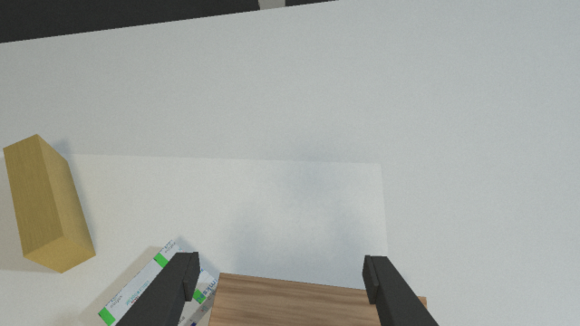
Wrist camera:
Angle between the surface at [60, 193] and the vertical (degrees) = 0 deg
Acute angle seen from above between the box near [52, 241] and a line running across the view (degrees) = 59 deg
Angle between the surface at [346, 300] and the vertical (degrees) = 90 deg
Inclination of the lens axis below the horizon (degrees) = 58 deg
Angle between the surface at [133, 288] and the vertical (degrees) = 90 deg
